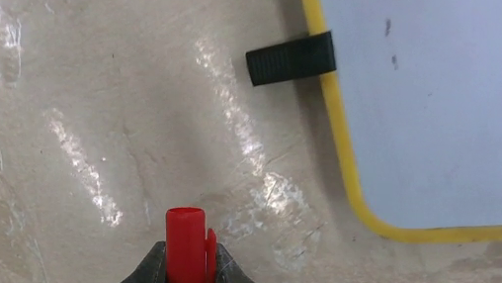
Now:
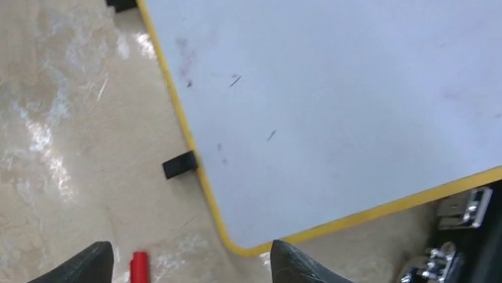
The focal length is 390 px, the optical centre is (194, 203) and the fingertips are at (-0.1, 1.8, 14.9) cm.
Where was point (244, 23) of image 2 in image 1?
out of view
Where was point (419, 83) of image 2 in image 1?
out of view
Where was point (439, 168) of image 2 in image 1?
out of view
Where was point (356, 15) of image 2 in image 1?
out of view
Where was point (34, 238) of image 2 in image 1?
out of view
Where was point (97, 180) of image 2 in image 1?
[103, 75]
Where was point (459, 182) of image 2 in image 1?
out of view
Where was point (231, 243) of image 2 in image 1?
[369, 215]
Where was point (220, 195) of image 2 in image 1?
[362, 128]
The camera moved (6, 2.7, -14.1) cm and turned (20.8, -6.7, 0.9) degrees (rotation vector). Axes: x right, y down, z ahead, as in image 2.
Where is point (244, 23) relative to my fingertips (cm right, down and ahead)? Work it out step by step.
In image 1: out of view, so can't triangulate
Estimated depth ≈ 24.7 cm
Right of the camera = (x − centre x) × depth ÷ focal length = (244 − 194) × 24.7 ÷ 390 = 3.2 cm
Down from the camera = (y − centre y) × depth ÷ focal length = (23 − 203) × 24.7 ÷ 390 = -11.4 cm
From the fingertips = (right, down, depth) − fingertips = (3.2, -11.4, 24.7) − (-0.1, 1.8, 14.9) = (3.3, -13.2, 9.8) cm
Is that point where the fingertips would close? no
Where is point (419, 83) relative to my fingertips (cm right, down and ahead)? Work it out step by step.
In image 1: out of view, so can't triangulate
Estimated depth ≈ 18.9 cm
Right of the camera = (x − centre x) × depth ÷ focal length = (419 − 194) × 18.9 ÷ 390 = 10.9 cm
Down from the camera = (y − centre y) × depth ÷ focal length = (83 − 203) × 18.9 ÷ 390 = -5.8 cm
From the fingertips = (right, down, depth) − fingertips = (10.9, -5.8, 18.9) − (-0.1, 1.8, 14.9) = (11.0, -7.6, 4.0) cm
Is that point where the fingertips would close? no
